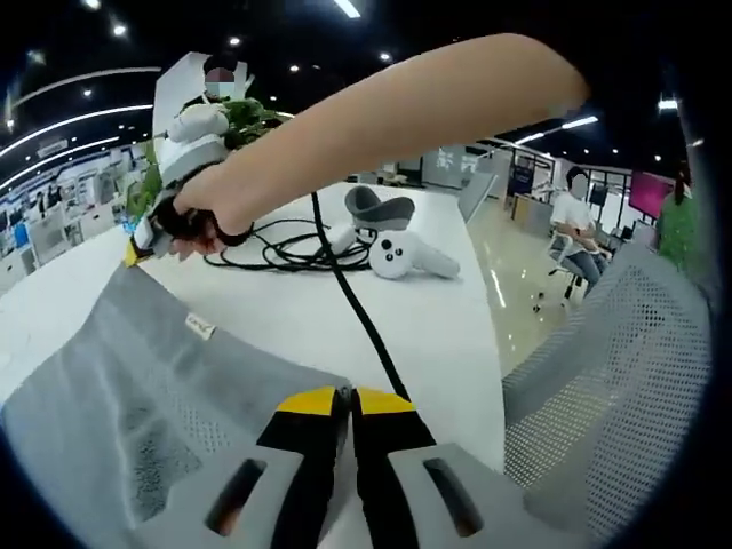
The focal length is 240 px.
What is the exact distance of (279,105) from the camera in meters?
4.032

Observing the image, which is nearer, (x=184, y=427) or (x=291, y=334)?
(x=184, y=427)

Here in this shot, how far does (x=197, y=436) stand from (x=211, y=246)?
0.580 feet

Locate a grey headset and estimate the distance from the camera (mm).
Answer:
(378,208), 474 mm

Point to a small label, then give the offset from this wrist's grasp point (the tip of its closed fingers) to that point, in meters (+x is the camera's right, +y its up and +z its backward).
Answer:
[200, 327], offset (-0.153, 0.000, -0.080)

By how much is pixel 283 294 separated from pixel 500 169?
6.731 metres

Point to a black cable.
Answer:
[357, 307]

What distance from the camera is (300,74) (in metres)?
3.159

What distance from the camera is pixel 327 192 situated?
3.340 ft

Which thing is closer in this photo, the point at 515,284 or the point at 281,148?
the point at 281,148

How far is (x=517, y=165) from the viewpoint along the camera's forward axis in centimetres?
476.8

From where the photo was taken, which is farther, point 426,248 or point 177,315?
point 426,248

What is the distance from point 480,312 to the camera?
0.910 ft

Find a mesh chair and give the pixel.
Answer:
(618,389)

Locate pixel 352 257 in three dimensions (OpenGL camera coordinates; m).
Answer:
(-0.005, 0.030, -0.383)

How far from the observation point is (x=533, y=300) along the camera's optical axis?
6.344 feet

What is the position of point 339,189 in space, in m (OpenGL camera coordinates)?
(-0.085, 0.435, -1.148)

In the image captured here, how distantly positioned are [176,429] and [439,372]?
222mm

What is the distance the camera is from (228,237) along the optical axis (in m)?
0.198

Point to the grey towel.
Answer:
(126, 389)

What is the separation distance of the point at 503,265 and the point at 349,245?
9.385 ft

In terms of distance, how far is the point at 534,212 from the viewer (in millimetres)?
3952
